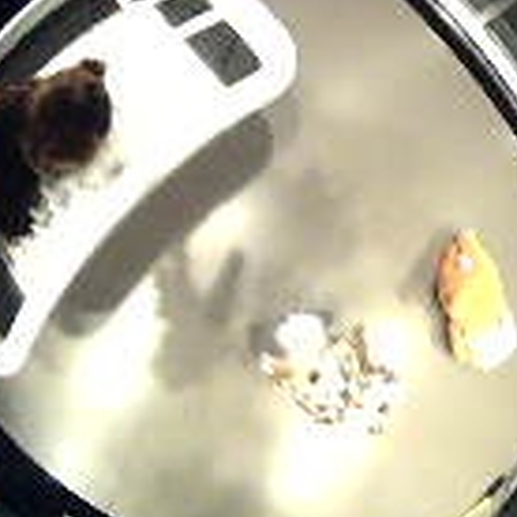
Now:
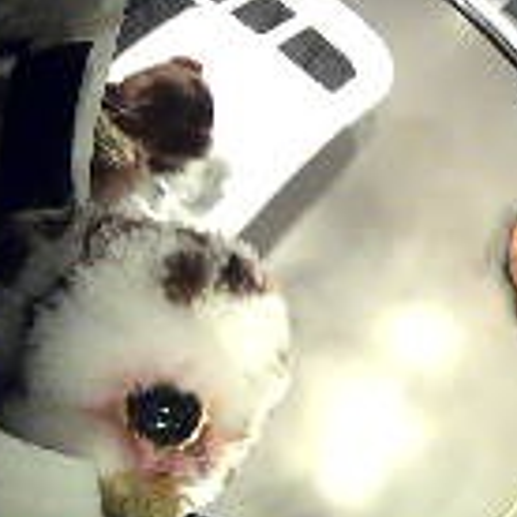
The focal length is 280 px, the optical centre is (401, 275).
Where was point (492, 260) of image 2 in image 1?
[419, 283]
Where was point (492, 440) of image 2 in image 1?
[413, 470]
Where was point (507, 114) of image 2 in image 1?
[458, 129]
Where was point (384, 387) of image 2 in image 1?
[285, 410]
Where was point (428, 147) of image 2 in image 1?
[359, 159]
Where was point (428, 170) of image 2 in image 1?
[355, 183]
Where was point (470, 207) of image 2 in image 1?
[399, 225]
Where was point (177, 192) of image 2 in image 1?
[83, 196]
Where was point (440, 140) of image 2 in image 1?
[373, 152]
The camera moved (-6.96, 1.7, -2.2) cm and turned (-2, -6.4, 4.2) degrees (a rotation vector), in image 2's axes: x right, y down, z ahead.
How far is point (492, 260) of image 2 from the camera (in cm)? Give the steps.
Same point in image 1: (419, 283)
Lens distortion: small
Without the rotation = (419, 283) rotated by (2, 6.4, -4.2) degrees = (451, 271)
Parallax in x = 451 − 492 = -41 px
Pixels from centre = 451 − 401 = 50 px
Depth = (focal length × move right − pixels from centre × move ahead) / parallax = (280 × (-6.96) − 50 × (-2.2)) / (-41) = (-1948.8 − (-110)) / (-41) = -1838.8 / (-41) = 44.8 cm
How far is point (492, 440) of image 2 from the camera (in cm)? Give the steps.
Same point in image 1: (413, 470)
Lens distortion: too large to triangulate
Depth ≈ 42.5 cm
